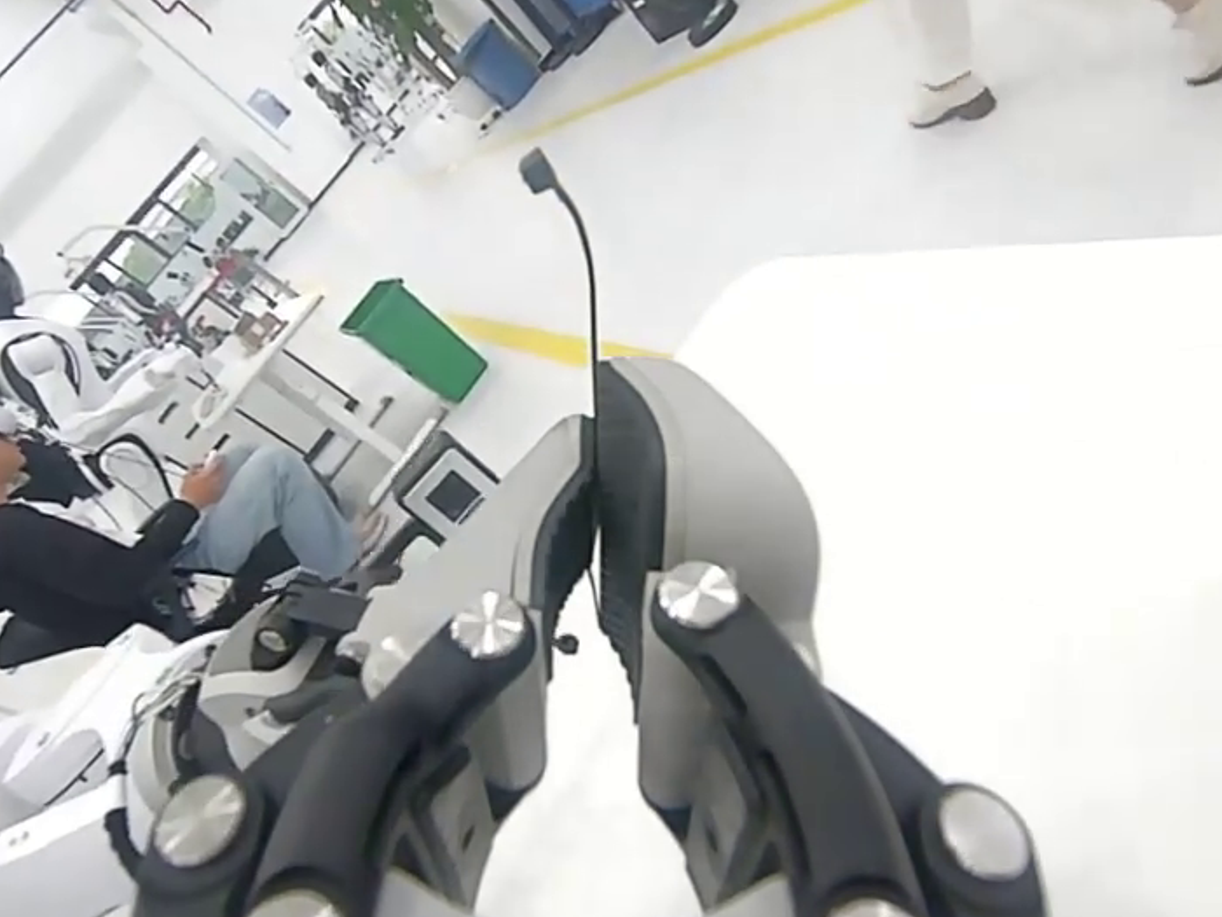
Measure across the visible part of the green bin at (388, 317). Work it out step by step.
True size ~ 47.4 cm
Edges: (363, 299), (468, 388)
Size in pixels = sqrt((468 - 363)**2 + (388 - 299)**2) = 138 px
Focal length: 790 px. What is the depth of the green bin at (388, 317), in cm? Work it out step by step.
Distance from the camera = focal length * true size / size in pixels = 790 * 47.4 / 138 = 271.3 cm
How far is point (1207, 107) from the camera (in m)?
1.312
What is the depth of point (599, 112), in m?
3.931
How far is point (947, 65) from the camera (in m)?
1.680
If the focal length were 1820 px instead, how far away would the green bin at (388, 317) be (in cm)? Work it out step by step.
Distance from the camera = focal length * true size / size in pixels = 1820 * 47.4 / 138 = 625.1 cm
